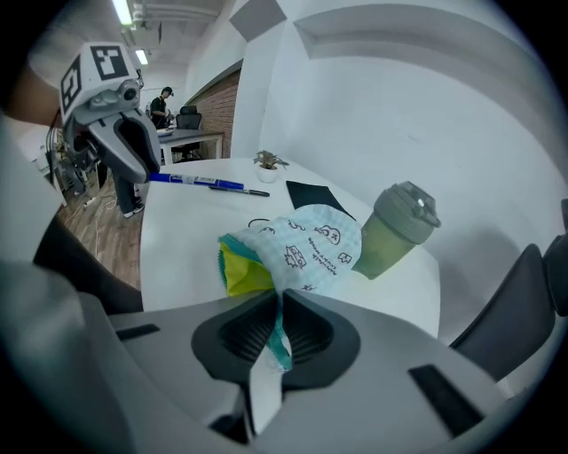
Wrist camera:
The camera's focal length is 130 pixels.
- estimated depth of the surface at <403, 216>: 12 centimeters
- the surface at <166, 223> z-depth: 19 centimeters
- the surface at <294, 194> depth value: 35 centimeters
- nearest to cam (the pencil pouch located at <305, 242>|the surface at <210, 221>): The pencil pouch located at <305, 242>
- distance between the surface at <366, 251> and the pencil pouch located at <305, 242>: 11 centimeters
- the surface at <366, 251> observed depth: 18 centimeters
